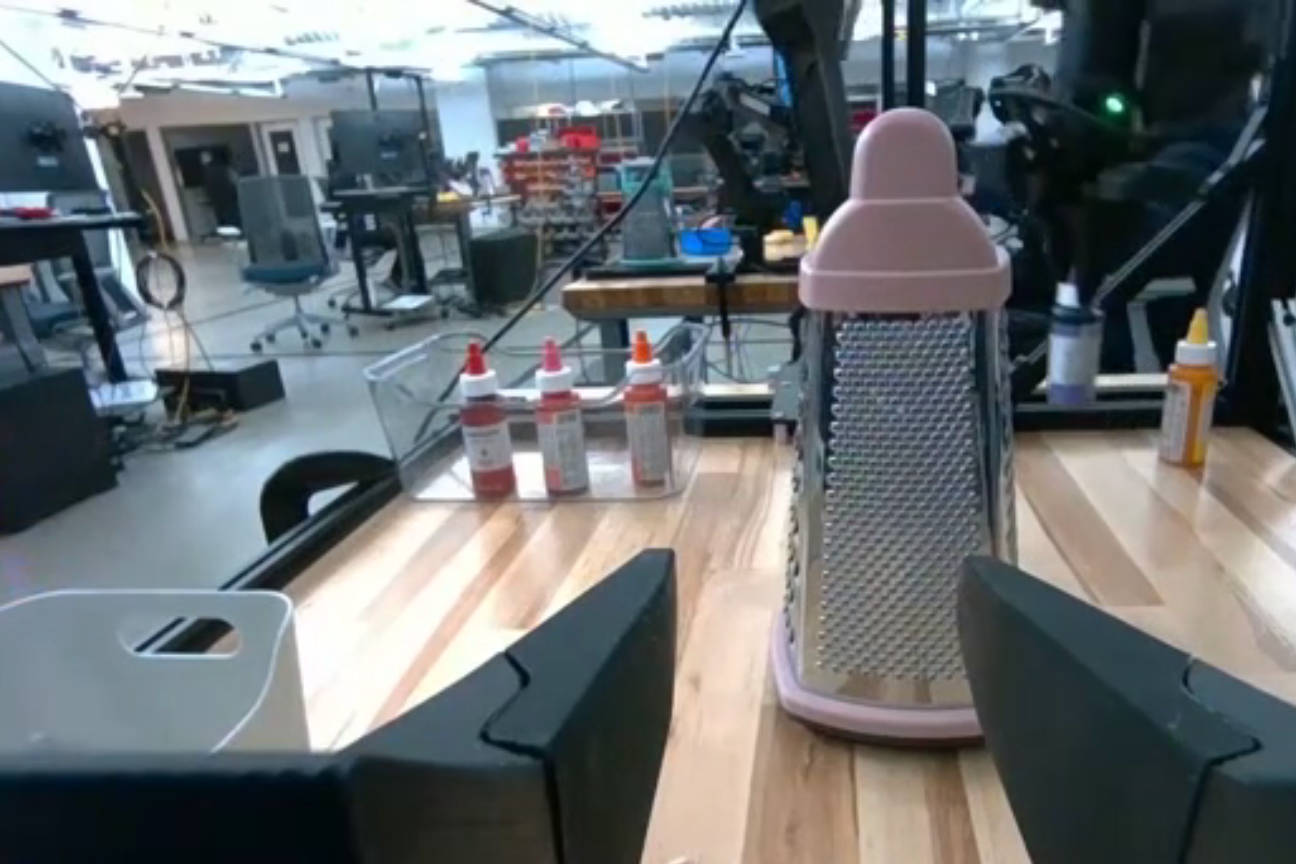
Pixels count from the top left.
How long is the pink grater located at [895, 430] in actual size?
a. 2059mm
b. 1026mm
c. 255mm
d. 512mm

c

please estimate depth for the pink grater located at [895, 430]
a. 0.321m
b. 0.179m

a

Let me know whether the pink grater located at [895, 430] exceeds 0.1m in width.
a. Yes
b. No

b

